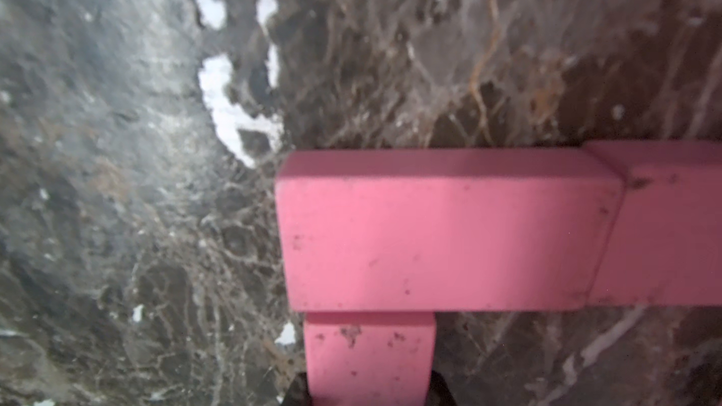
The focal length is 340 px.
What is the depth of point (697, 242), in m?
0.062
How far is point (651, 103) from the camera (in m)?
0.067
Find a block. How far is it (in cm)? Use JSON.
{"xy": [370, 355], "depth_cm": 7.6}
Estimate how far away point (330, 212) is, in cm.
6.1
